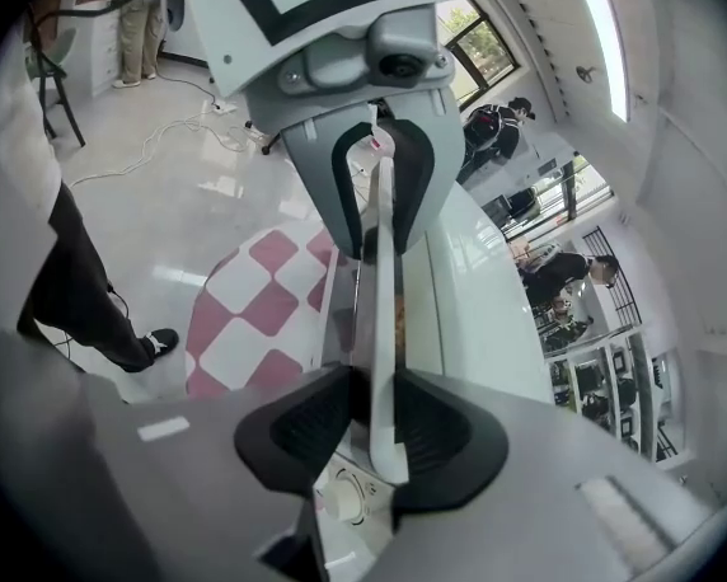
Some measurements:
[request] How far off is the door handle at (380, 296) from the surface at (357, 189)? Use a full sentence.
[reply] As the crow flies, the surface at (357, 189) to the door handle at (380, 296) is 197.2 cm.
[request] Please tell me the depth of the surface at (345, 175) as seen from the camera. Use a full sentence.
[reply] From the lens, the surface at (345, 175) is about 10.2 cm away.
[request] If I'm looking through this camera, how far away is the door handle at (380, 296)? Use a full sentence.
[reply] Along the camera's viewing axis, the door handle at (380, 296) is 11.7 cm out.
[request] Quick one: depth of the surface at (309, 276)? Use a full sentence.
[reply] From the viewpoint of this photo, the surface at (309, 276) is 35.2 cm away.
[request] Estimate the camera's range to the surface at (357, 189). Use a full sentence.
[reply] The z-distance from the camera to the surface at (357, 189) is 179.7 cm.
[request] how far behind the surface at (225, 236), depth-wise, is the surface at (285, 187)? Use a full sentence.
[reply] From the viewpoint, the surface at (285, 187) is farther than the surface at (225, 236) by approximately 36.1 cm.
[request] camera to the surface at (398, 135) longer than camera to the surface at (337, 118)?
[reply] Yes
[request] Distance of the surface at (309, 276) relative to the surface at (337, 118)? Use a full sentence.
[reply] Between the surface at (337, 118) and the surface at (309, 276), the distance is 29.8 cm.
